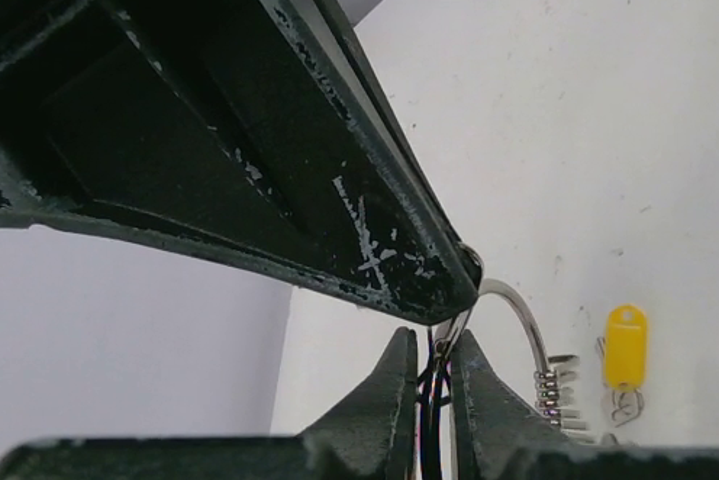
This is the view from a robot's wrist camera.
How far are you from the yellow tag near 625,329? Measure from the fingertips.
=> 0.202 m
